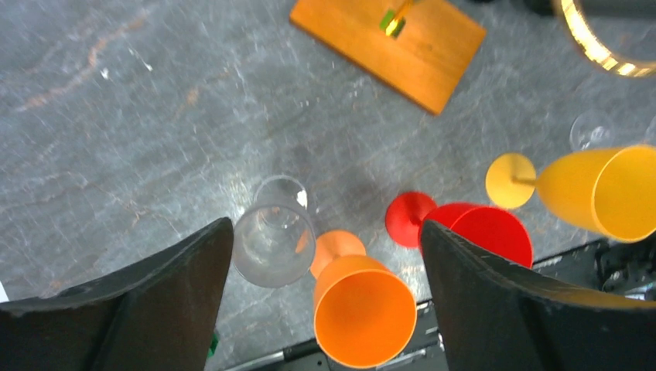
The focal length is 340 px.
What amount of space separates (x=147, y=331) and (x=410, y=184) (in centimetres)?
38.3

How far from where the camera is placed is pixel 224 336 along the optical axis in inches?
16.40

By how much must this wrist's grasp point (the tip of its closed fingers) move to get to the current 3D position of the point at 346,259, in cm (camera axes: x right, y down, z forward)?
(1.4, 4.7, 15.2)

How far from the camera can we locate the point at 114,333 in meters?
0.067

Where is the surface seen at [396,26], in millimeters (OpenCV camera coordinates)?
(74, -187, 388)

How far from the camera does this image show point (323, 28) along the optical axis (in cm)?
38.2

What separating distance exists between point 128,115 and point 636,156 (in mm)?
514

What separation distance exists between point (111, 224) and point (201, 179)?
0.115 m

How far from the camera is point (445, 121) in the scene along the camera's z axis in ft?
1.414

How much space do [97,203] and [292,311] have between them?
265 millimetres

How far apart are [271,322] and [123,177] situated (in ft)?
0.819

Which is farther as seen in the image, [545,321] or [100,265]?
[100,265]

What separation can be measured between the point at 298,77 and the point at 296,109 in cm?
3.8

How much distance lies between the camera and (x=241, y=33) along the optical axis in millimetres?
388

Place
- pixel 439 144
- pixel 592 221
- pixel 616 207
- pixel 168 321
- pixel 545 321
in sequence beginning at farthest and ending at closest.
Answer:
pixel 439 144
pixel 616 207
pixel 592 221
pixel 168 321
pixel 545 321

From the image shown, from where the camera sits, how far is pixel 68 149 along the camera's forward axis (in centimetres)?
37.4

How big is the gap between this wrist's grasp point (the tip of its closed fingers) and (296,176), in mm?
268

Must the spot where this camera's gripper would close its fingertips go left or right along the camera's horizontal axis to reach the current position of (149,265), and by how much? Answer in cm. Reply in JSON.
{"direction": "left", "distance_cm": 4.9}

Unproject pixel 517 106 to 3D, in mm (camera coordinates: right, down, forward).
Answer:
(246, -107, 443)

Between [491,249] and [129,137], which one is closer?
[491,249]

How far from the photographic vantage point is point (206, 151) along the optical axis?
395mm

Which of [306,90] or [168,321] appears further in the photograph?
[306,90]

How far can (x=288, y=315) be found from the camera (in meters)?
0.426

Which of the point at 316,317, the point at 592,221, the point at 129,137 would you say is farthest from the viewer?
the point at 129,137

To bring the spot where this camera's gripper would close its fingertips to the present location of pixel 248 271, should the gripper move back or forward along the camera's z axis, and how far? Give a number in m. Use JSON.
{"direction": "forward", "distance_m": 0.052}

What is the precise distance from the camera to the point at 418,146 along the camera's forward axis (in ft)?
1.407

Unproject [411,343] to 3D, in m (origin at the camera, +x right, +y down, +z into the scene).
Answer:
(0.105, 0.212, 0.447)
